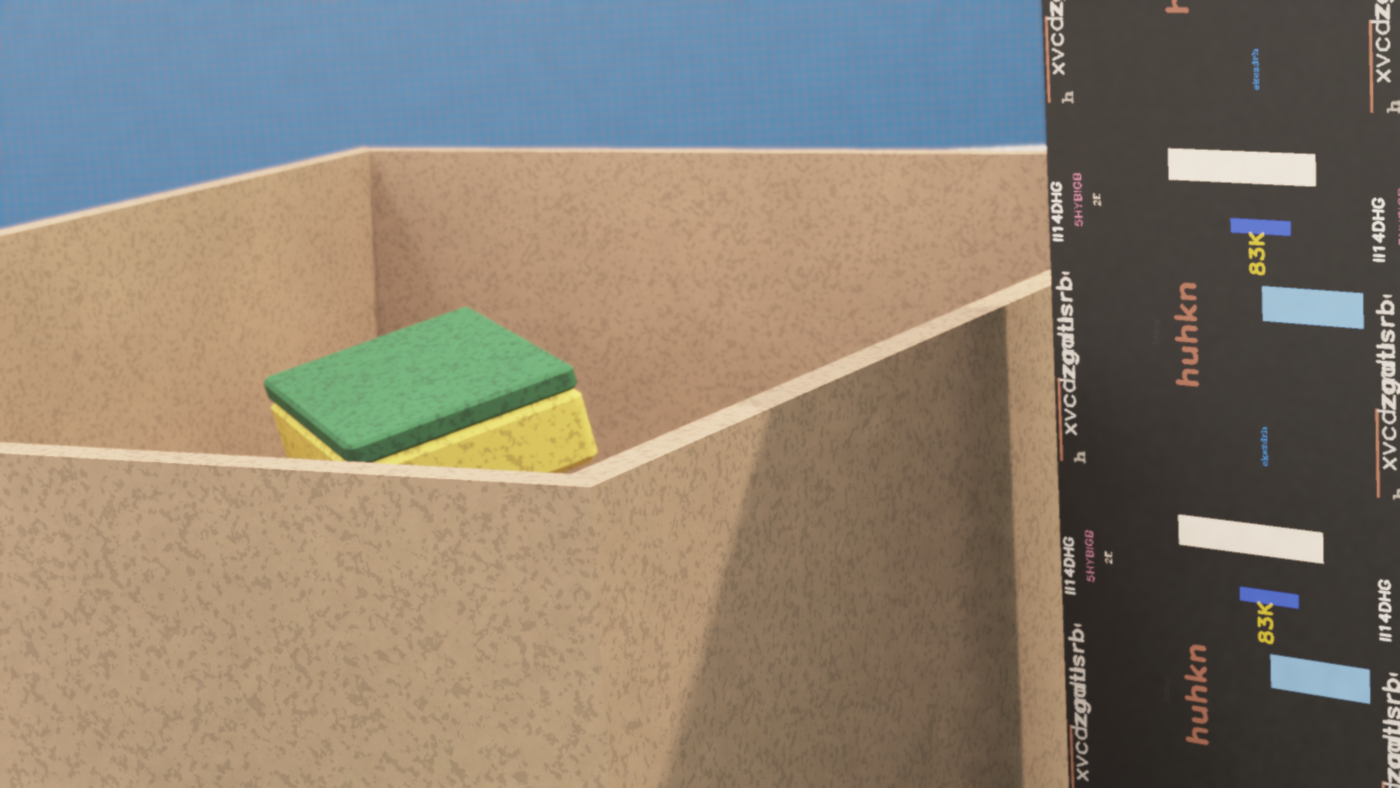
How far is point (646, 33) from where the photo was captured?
13.094 feet

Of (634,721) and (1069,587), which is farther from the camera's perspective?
(1069,587)

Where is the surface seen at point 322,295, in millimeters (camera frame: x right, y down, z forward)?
(-108, -28, 954)

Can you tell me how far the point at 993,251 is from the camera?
2.913 feet

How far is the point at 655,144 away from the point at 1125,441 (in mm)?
3441

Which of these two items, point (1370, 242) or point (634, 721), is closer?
point (634, 721)

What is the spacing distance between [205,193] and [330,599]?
396mm

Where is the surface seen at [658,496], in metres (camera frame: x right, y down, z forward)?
(-0.006, 0.016, 0.517)

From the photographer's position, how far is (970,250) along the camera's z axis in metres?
0.891

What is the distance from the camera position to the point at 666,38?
3.991 metres

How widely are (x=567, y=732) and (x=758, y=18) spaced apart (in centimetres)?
351.0

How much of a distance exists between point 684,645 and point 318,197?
0.447 meters

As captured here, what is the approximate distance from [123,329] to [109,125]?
3.240m

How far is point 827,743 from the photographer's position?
576 millimetres

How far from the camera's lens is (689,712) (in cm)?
52.9

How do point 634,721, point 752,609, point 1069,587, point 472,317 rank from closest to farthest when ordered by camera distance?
point 634,721 < point 752,609 < point 1069,587 < point 472,317

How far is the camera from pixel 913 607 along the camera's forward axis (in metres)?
0.607

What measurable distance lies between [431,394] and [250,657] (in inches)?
10.98

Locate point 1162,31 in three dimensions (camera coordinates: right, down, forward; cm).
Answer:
(7.9, -6.2, 57.0)

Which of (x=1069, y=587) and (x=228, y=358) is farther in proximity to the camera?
(x=228, y=358)

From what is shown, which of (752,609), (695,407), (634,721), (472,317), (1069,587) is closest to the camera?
(634,721)

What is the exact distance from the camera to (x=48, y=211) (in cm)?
407.0

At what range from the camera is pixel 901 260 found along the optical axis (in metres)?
0.901
